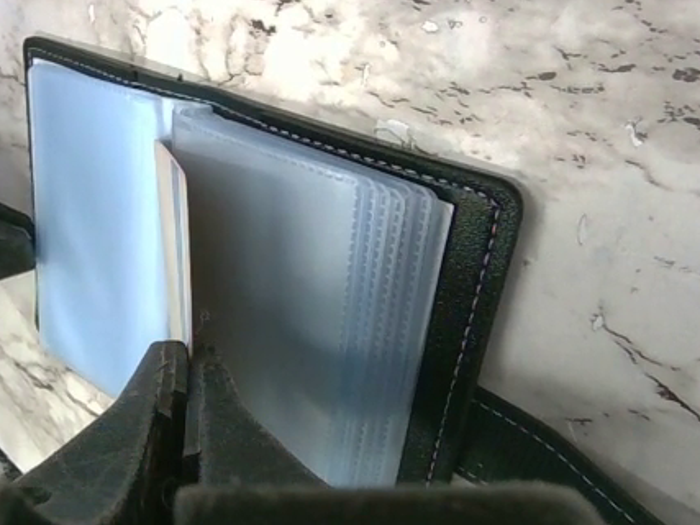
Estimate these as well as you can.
viewer distance to point column 551, row 338	13.3 centimetres
depth at point column 589, row 264	12.5 centimetres
point column 125, row 507 camera distance	6.5 centimetres
more distant: point column 297, row 335 or point column 510, row 243	point column 297, row 335
nearer of point column 27, row 10 and point column 546, row 123	point column 546, row 123
true distance point column 551, row 338 to point column 546, row 123	3.7 centimetres
